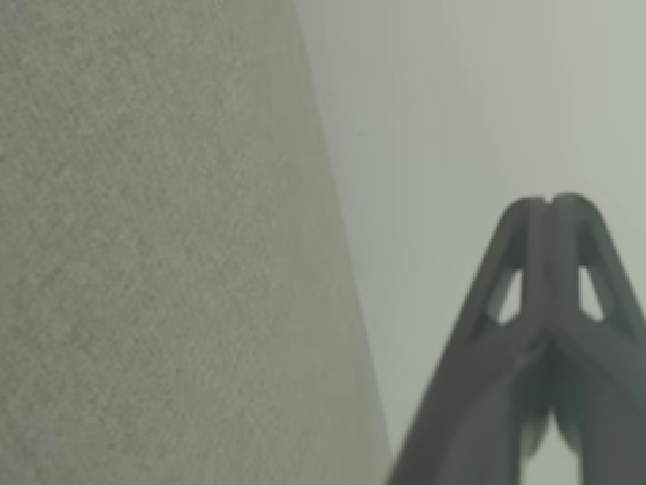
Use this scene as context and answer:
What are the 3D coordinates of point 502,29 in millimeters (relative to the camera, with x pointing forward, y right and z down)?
(602, 137, -171)

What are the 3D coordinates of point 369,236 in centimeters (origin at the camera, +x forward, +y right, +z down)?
(78.1, 4.5, -0.6)

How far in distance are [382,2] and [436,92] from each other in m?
0.09

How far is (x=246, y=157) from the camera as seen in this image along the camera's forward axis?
1.017 feet

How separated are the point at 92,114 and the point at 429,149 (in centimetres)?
49.6

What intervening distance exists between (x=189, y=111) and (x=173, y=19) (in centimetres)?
2.9

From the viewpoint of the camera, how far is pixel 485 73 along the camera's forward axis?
2.073 ft

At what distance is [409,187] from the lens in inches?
28.95

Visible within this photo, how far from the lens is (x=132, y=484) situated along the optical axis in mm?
256

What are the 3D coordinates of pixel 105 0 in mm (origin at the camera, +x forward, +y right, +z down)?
(229, -57, -65)

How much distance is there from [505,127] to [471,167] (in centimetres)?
5.5

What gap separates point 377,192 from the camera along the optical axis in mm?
749

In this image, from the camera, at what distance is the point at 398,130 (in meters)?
0.70

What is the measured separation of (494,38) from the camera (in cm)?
60.9

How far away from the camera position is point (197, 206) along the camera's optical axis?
277 mm

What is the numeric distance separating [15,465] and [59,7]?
0.11m

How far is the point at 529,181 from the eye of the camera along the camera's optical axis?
0.68 metres
